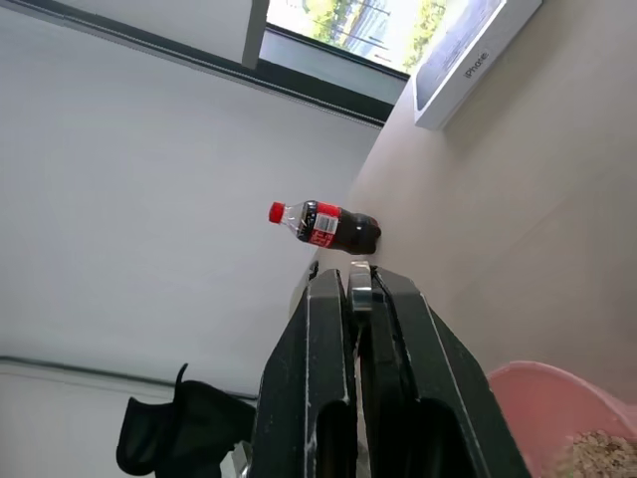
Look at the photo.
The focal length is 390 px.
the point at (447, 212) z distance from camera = 387 millimetres
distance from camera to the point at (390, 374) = 63 millimetres
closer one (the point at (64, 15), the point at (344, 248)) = The point at (344, 248)
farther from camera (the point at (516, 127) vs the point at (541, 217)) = The point at (516, 127)
